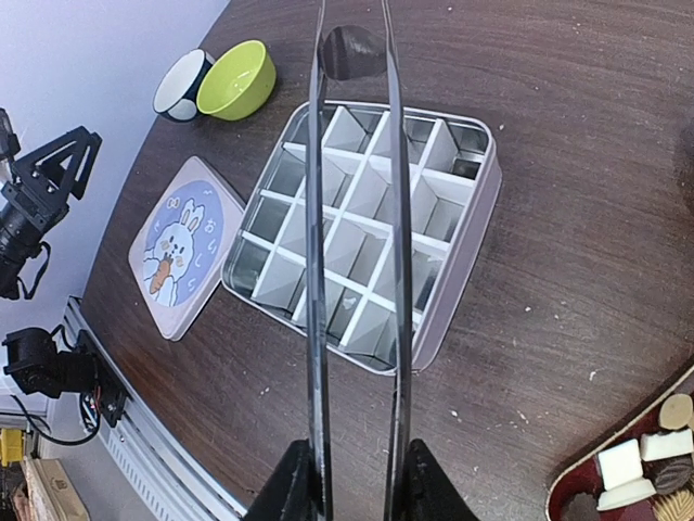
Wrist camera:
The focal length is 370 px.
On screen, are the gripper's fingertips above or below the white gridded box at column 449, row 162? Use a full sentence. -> In the image, the gripper's fingertips are below the white gridded box at column 449, row 162.
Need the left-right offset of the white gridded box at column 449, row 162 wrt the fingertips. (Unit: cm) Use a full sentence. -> The left-right offset of the white gridded box at column 449, row 162 with respect to the end effector is 7.3 centimetres to the right.
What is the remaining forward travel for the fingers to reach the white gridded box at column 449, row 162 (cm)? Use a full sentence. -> Along where the gripper points, the separation between its tips and the white gridded box at column 449, row 162 is 21.9 centimetres.
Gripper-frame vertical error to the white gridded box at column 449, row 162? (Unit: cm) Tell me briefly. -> Move 4.5 centimetres up.
